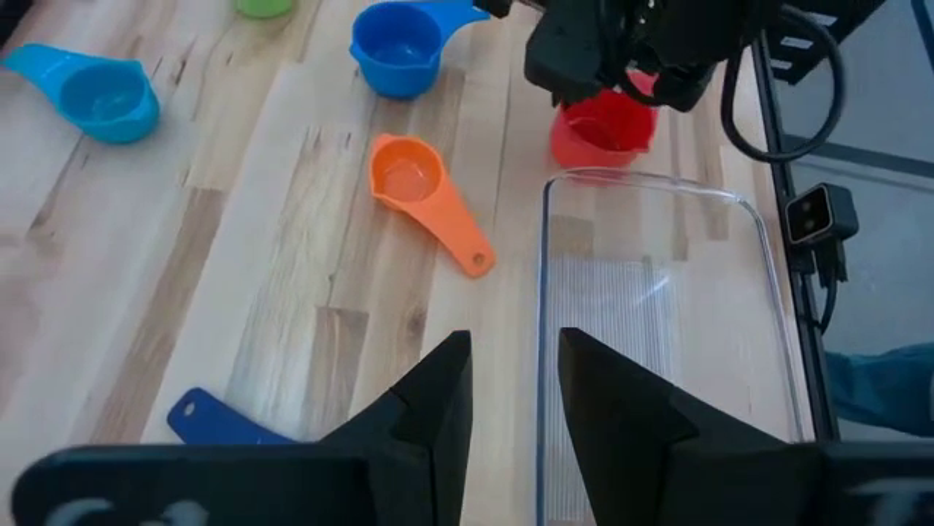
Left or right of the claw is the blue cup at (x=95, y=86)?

left

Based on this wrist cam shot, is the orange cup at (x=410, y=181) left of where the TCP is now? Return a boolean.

true

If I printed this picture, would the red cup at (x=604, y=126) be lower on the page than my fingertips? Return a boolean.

false

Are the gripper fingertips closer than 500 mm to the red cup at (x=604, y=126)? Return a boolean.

true

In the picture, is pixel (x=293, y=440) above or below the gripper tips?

below

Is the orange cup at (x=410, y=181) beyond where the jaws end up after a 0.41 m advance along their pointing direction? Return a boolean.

false

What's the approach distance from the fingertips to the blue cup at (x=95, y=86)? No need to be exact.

31 cm

